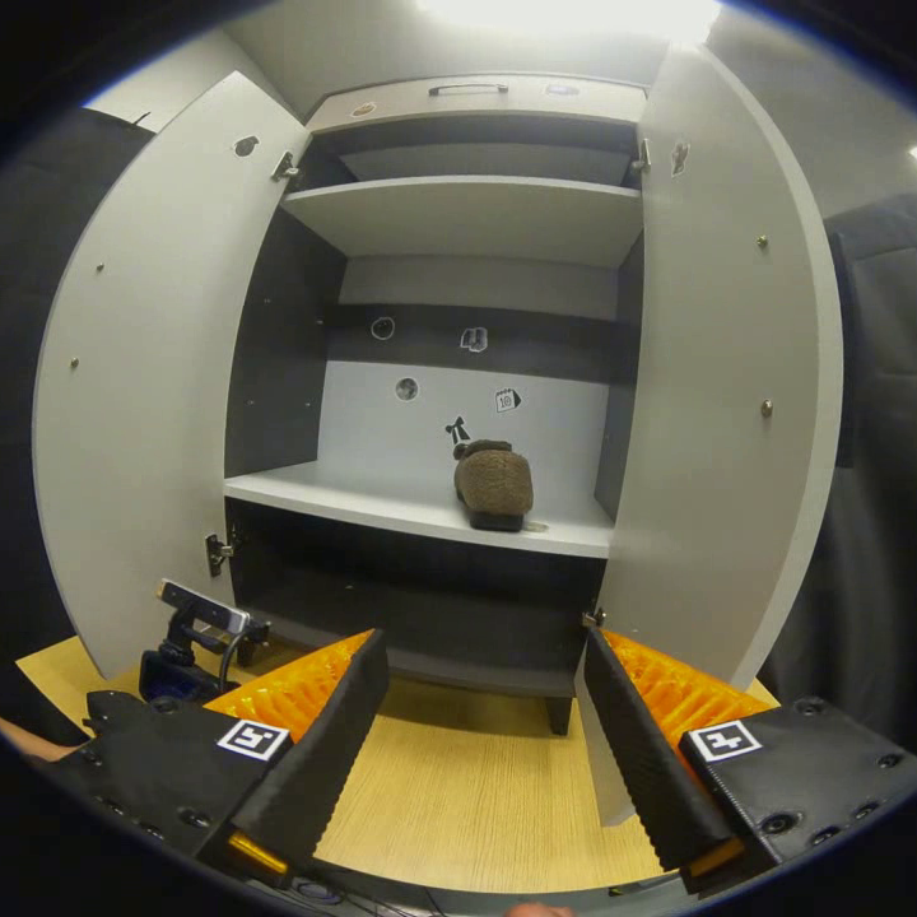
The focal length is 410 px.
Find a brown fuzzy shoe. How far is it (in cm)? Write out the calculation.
Location: (490, 473)
Edges: (455, 485), (531, 485)
Apparent size = 531 − 455 = 76 px
Actual size ≈ 7.9 cm
Distance from the camera = focal length × actual size ÷ apparent size = 410 × 7.9 ÷ 76 = 42.6 cm
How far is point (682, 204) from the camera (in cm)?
23.3
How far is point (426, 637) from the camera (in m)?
0.475
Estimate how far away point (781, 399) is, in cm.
13.8
